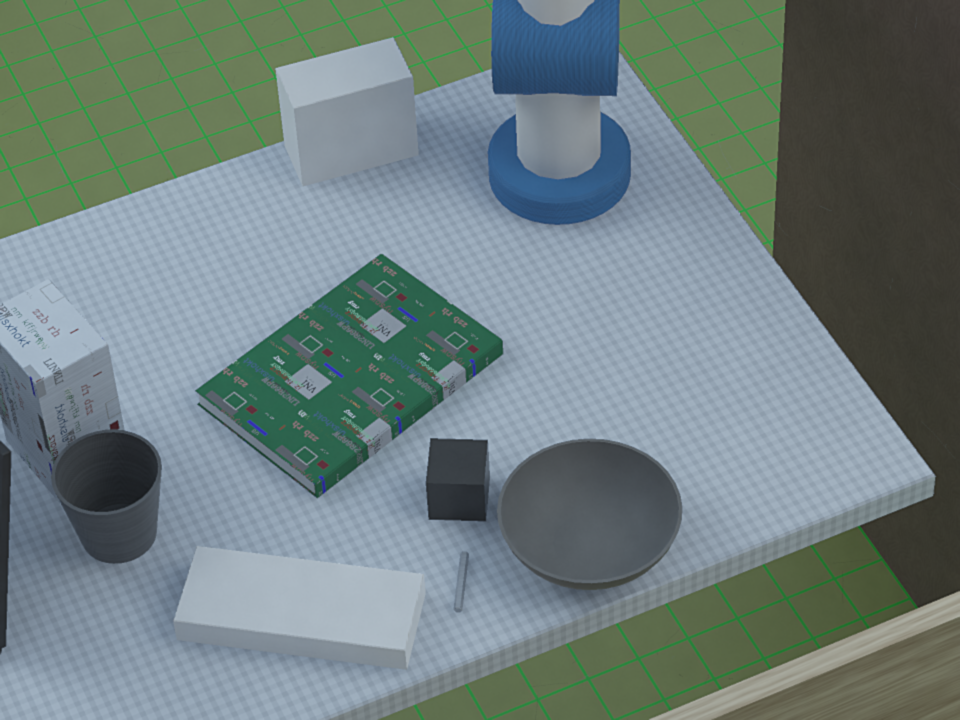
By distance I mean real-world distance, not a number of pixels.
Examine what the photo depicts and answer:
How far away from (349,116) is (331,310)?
19.5cm

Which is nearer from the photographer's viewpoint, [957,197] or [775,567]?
[957,197]

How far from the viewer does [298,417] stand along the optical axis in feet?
8.44

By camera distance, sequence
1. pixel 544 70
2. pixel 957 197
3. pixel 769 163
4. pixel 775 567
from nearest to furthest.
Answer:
pixel 544 70 < pixel 957 197 < pixel 775 567 < pixel 769 163

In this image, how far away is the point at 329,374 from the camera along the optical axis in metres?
2.60

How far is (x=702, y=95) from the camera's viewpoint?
3779 mm

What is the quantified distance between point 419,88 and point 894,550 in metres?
0.93

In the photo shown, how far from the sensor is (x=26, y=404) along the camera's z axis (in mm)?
2479

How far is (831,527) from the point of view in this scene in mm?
2518

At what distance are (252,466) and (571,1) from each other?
18.84 inches

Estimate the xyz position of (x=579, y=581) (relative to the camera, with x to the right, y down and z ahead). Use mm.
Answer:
(79, 175, 2412)

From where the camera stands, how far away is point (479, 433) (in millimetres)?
2579

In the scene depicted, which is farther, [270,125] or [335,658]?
[270,125]

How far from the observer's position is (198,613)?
2.43 metres

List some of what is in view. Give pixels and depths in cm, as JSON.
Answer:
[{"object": "cube", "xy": [458, 479], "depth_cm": 248.4}]

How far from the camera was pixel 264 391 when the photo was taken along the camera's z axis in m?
2.59

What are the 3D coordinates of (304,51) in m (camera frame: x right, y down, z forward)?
(-0.222, -0.391, 3.859)

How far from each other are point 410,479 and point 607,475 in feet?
0.55
